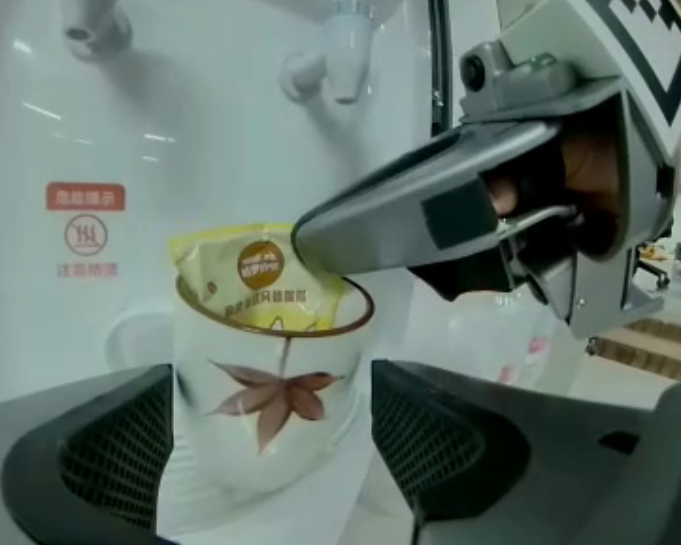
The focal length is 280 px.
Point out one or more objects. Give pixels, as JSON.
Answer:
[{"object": "water dispenser", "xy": [219, 68]}, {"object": "yellow sachet", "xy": [251, 278]}, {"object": "paper cup", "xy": [270, 393]}]

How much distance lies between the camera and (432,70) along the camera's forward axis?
1.20 m

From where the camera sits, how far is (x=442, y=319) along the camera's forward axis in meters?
0.54

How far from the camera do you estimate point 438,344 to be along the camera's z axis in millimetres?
536

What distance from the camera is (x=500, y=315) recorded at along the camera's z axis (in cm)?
64.2

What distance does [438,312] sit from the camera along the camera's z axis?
54.5 centimetres

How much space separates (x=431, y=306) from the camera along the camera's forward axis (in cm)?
55.2

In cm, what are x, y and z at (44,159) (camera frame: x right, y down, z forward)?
(-13.2, -4.8, 7.8)

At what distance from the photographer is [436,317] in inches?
21.42

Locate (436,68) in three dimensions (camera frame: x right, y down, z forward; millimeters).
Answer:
(518, -968, 1189)

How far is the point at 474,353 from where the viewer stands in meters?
0.56
